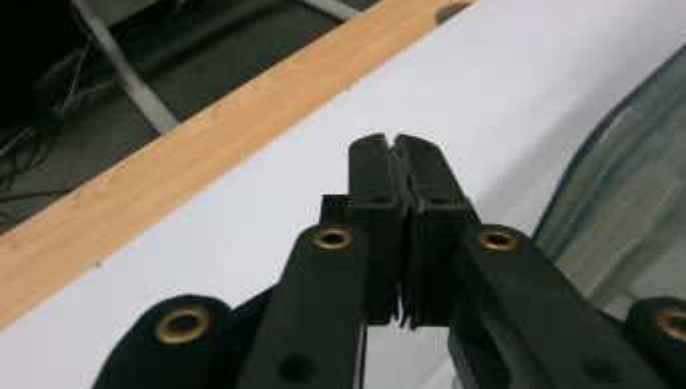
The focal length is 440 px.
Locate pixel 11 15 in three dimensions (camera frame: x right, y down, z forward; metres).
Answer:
(-1.109, -0.602, 1.490)

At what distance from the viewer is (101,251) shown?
295 millimetres

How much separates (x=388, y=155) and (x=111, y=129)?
1.621 meters

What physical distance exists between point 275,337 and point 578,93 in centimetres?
29.6

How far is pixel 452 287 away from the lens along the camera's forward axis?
0.281ft

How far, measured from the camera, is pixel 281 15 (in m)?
1.801

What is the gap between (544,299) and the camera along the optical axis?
0.062m

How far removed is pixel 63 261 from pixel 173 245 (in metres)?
0.093

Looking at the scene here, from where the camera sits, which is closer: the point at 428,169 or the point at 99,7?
the point at 428,169

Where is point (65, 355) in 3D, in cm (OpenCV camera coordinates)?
(-14.3, 8.3, 23.0)

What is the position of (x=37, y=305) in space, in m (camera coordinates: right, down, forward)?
(-0.172, 0.063, 0.252)

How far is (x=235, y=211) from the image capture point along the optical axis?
0.271 m

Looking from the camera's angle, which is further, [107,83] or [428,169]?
[107,83]

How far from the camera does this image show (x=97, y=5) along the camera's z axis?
1367mm

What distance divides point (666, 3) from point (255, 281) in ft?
1.240

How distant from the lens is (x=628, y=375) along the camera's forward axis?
0.161ft

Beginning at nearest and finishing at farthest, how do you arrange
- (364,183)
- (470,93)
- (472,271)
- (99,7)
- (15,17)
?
(472,271), (364,183), (470,93), (99,7), (15,17)

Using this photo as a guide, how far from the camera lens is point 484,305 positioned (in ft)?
0.223

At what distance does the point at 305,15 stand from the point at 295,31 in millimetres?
118

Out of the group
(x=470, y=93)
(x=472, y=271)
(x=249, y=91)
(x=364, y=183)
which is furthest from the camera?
(x=249, y=91)

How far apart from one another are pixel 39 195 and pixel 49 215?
1.250 meters

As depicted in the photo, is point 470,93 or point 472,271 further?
point 470,93

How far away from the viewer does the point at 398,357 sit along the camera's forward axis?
0.200 m
